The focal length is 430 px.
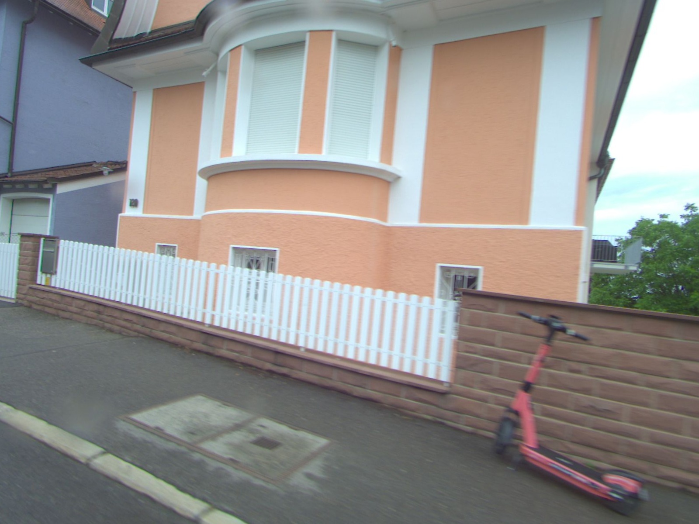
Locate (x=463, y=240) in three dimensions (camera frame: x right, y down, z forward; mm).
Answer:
(1657, -300, 6313)

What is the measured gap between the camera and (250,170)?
6.83 m

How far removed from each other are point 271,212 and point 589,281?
4880mm

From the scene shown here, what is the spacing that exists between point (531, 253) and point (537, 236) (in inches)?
9.4

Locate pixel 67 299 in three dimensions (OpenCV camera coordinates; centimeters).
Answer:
(-468, 60, 702)

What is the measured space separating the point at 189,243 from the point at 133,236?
5.59 feet

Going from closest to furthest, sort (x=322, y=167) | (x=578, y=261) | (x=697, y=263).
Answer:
(x=578, y=261) → (x=322, y=167) → (x=697, y=263)

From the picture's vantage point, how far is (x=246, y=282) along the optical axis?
560cm

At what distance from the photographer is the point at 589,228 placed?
5566 millimetres

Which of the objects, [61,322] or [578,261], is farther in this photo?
[61,322]

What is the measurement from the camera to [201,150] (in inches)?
342

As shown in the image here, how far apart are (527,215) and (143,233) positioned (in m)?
7.57

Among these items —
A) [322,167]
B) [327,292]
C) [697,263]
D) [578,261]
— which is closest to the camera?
[327,292]

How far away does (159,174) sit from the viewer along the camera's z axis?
915 centimetres

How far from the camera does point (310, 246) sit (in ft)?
21.0

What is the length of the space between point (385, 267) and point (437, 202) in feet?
4.02

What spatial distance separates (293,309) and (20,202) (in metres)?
11.6

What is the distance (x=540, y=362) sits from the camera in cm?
356

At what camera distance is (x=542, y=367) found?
355 centimetres

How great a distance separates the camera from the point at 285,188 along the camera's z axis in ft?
21.7

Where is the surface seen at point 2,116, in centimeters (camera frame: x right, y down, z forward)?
(-1009, -406, 1236)

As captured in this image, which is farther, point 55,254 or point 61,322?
point 55,254

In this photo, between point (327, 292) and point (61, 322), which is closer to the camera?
point (327, 292)
